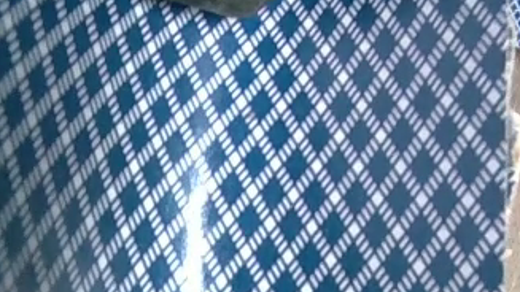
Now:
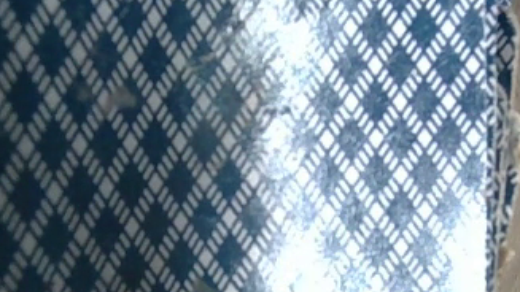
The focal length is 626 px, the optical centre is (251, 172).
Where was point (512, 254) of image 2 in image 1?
out of view
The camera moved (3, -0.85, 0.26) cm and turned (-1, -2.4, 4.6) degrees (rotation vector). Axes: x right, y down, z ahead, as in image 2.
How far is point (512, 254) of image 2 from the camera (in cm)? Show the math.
Same point in image 1: out of view, so can't triangulate
Depth ≈ 26.1 cm
